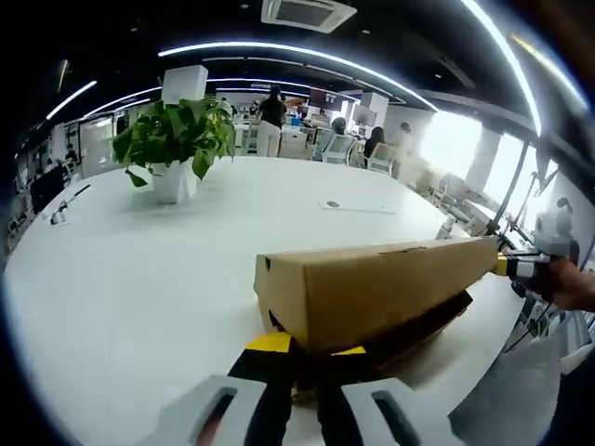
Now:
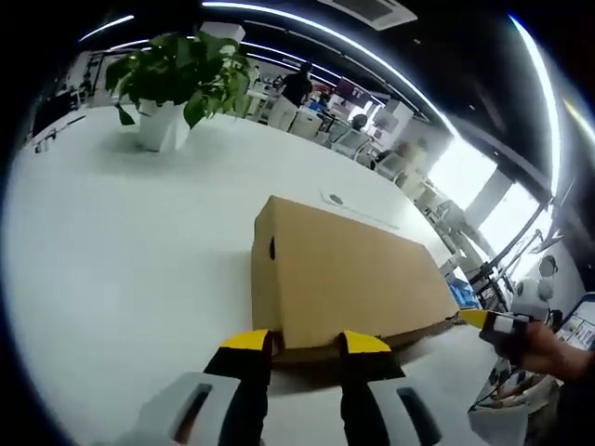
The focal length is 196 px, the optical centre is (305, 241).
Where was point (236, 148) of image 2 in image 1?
[239, 184]
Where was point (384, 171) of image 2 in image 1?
[377, 163]
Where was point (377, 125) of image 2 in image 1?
[359, 123]
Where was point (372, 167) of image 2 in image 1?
[365, 165]
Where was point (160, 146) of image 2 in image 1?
[177, 198]
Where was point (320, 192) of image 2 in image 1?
[317, 202]
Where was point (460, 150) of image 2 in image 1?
[442, 120]
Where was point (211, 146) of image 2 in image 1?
[218, 188]
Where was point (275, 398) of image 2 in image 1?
hidden
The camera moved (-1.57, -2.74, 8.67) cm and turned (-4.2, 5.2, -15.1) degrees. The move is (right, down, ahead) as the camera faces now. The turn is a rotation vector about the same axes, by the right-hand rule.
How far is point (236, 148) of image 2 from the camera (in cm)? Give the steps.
Match in image 1: (239, 184)
Lens distortion: too large to triangulate
Estimated depth: about 48.6 cm
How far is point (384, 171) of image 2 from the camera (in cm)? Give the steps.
Match in image 1: (377, 163)
Lens distortion: too large to triangulate
Estimated depth: about 274.0 cm
